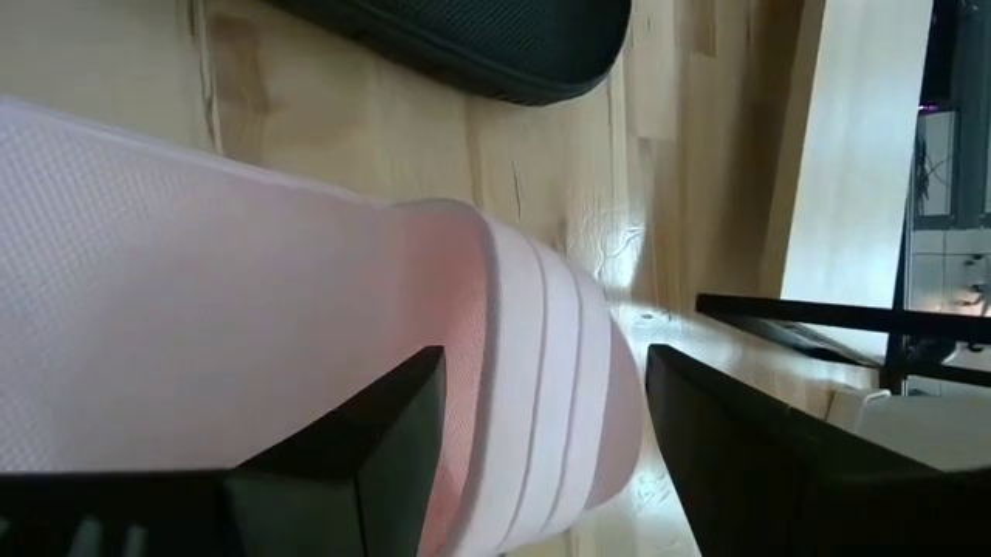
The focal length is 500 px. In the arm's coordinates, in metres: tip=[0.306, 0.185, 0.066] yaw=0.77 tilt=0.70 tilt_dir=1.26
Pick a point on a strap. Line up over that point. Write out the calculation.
Strap: pixel (534, 356)
Spot straight below the gripper: (502, 352)
Error right in the picture ≈ 0.011 m
Error up in the picture ≈ -0.003 m
Picture right, in the arm's axes = (cos(yaw), sin(yaw)) = (cos(0.77), sin(0.77)) = (0.718, 0.696)
Picture up, in the arm's axes = (-sin(yaw), cos(yaw)) = (-0.696, 0.718)
Move = error right × picture right + error up × picture up = 0.011 × (0.718, 0.696) + (-0.003) × (-0.696, 0.718) = (0.010, 0.006) m
Target = tip + move = (0.306, 0.185) + (0.010, 0.006) = (0.316, 0.191) m
Distance to move = √(0.010² + 0.006²) = 0.012 m
Lined up already (within 0.02 m)? 0.012 < 0.02, so yes
